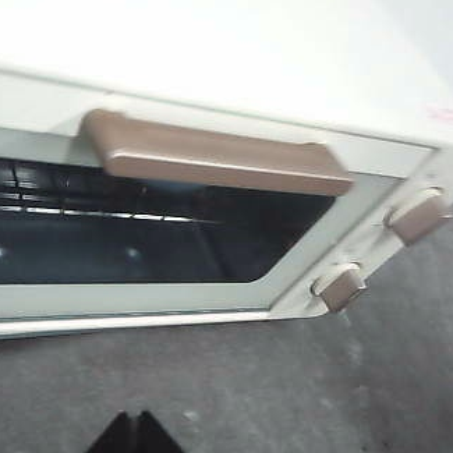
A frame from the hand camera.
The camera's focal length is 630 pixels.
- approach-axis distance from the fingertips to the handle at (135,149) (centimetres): 13.4
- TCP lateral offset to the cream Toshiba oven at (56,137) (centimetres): left: 3.3
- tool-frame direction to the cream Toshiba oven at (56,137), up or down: up
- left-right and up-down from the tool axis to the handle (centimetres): left: 0.1, up: 3.3
